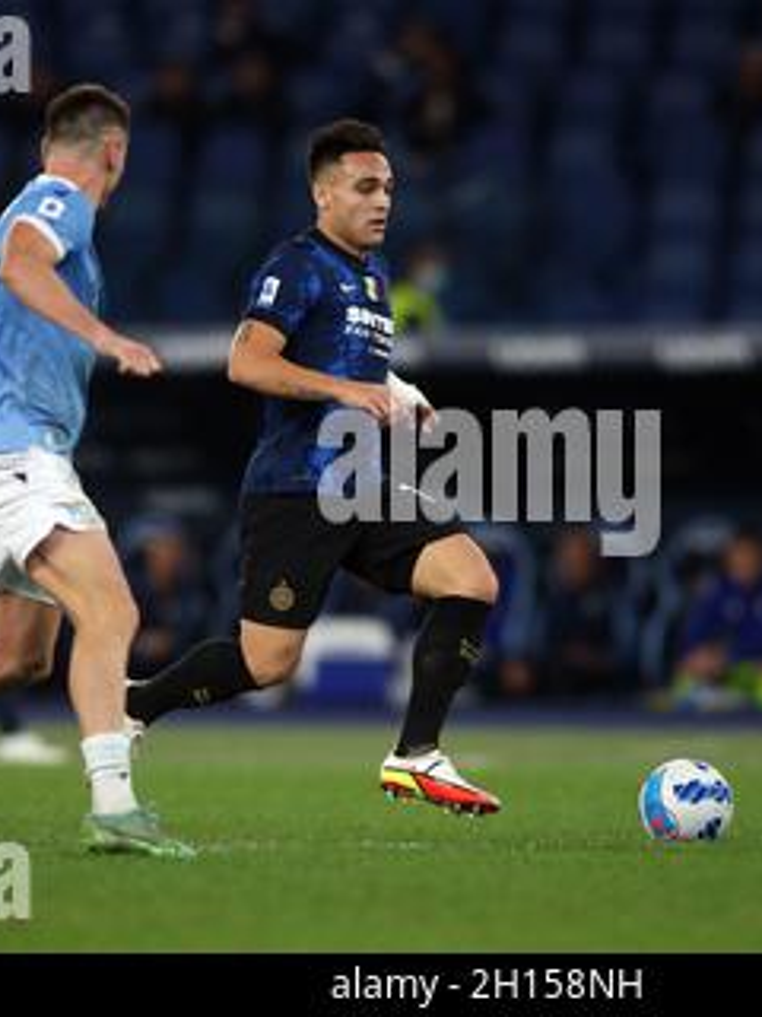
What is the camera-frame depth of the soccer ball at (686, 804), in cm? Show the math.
Edge pixels: (637, 799), (734, 799)
Real size across the view ≈ 33.3 cm
Size in the image = 734 - 637 = 97 px
Focal length ≈ 3090 px
Distance from the camera = focal length * real size / size in the image = 3090 * 33.3 / 97 = 1060.8 cm
